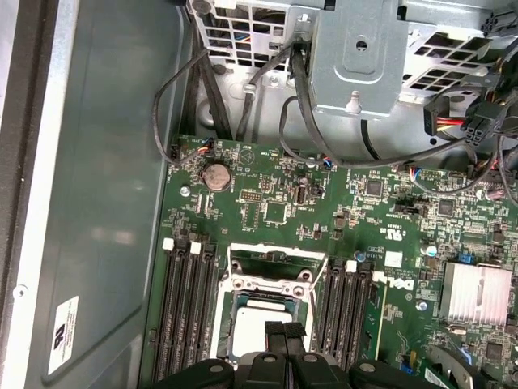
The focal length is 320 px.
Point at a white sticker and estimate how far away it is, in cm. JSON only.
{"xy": [61, 344], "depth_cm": 14.1}
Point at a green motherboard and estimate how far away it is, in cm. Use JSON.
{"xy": [389, 241], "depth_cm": 24.9}
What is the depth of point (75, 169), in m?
0.134
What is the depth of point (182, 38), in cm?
24.8
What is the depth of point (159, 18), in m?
0.201
